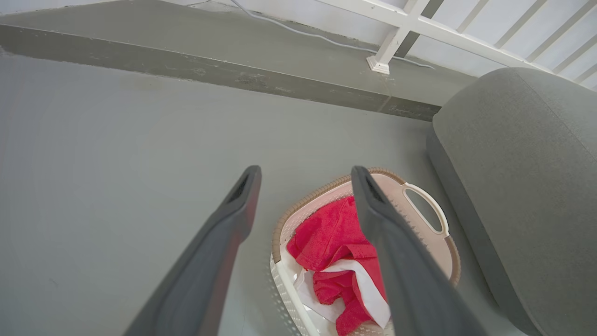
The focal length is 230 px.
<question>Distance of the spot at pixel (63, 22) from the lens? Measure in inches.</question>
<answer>19 inches</answer>
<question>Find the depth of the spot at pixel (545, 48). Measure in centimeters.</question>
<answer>74 centimeters</answer>
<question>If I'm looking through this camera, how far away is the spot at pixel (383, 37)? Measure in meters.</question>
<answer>0.90 meters</answer>
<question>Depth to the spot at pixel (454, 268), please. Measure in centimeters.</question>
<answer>34 centimeters</answer>
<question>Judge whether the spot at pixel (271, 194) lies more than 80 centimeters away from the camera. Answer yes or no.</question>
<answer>no</answer>
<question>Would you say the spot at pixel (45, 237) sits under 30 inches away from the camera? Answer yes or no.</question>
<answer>yes</answer>
